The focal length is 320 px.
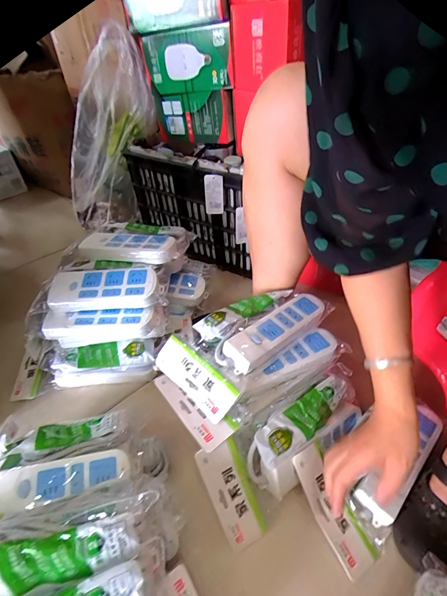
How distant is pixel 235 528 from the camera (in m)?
0.42

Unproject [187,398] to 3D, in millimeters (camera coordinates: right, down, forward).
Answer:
(-52, 147, 462)

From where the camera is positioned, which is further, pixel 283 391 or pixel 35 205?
pixel 35 205

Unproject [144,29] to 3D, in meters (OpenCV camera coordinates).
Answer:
(-0.152, -0.515, 0.605)

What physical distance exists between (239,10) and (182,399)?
0.67 meters

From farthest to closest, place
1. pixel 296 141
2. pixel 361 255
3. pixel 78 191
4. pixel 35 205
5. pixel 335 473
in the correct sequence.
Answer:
pixel 35 205 > pixel 78 191 > pixel 296 141 > pixel 335 473 > pixel 361 255

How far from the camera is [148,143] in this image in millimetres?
799

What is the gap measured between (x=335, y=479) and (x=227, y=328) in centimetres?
24.2

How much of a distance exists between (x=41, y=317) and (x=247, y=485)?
448 mm

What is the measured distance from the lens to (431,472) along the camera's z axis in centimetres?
43.9

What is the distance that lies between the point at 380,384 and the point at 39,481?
44.1 cm

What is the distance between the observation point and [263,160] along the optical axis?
0.44 m

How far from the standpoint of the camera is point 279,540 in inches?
16.88

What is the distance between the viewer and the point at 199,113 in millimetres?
696

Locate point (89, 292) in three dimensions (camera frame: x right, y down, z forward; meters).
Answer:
(-0.236, -0.010, 0.556)

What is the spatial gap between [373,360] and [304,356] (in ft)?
0.42

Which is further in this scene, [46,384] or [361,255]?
[46,384]

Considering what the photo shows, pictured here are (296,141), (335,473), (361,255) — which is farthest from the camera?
(296,141)

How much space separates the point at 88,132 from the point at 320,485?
0.93 metres

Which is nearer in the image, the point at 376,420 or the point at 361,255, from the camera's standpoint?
the point at 361,255

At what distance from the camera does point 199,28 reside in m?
0.59

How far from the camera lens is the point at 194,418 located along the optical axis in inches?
16.98

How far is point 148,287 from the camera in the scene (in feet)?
1.83
